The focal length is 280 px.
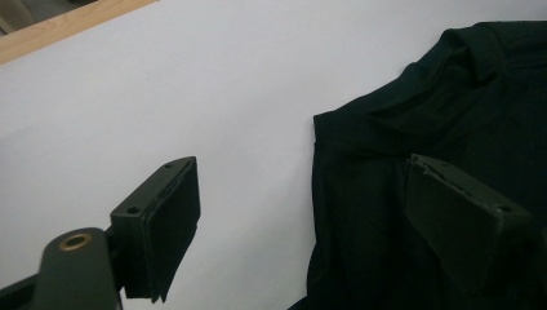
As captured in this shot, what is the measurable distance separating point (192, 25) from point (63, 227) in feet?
0.647

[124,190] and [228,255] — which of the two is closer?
[228,255]

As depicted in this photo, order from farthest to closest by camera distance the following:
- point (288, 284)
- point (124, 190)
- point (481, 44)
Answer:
point (481, 44) > point (124, 190) > point (288, 284)

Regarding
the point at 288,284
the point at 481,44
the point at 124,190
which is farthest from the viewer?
the point at 481,44

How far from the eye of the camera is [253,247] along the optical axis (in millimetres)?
150

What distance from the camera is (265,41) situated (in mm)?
241

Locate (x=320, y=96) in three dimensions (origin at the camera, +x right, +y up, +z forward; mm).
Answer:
(34, 43, 204)

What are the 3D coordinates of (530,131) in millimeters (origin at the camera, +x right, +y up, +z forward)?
(153, 14, 166)

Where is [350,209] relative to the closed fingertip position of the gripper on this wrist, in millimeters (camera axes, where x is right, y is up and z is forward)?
(32, -22, 38)

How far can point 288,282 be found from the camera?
140 millimetres

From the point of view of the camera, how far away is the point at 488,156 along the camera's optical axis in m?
0.158

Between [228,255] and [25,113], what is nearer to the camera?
[228,255]

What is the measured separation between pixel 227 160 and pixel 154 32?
163mm

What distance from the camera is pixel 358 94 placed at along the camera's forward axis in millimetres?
202

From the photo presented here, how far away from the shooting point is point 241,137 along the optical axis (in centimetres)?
18.9

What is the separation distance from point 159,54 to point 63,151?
108 mm

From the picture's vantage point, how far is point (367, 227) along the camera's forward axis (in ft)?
0.481

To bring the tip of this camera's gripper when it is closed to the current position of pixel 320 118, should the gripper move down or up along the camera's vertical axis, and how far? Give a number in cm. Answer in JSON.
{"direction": "up", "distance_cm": 3.1}

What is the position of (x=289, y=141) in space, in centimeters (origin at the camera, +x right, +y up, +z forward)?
(1.0, 0.9, 18.5)

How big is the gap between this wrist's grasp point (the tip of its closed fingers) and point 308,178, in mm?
57

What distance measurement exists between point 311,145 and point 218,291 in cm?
10.0

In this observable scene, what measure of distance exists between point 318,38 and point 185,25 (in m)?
0.125

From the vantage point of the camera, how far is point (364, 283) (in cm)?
13.4

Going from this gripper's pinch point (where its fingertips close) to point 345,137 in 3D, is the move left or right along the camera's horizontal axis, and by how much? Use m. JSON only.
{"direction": "right", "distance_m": 0.033}

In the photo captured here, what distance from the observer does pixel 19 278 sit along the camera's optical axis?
150 mm

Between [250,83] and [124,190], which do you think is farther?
[250,83]

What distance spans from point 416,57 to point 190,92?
17.8cm
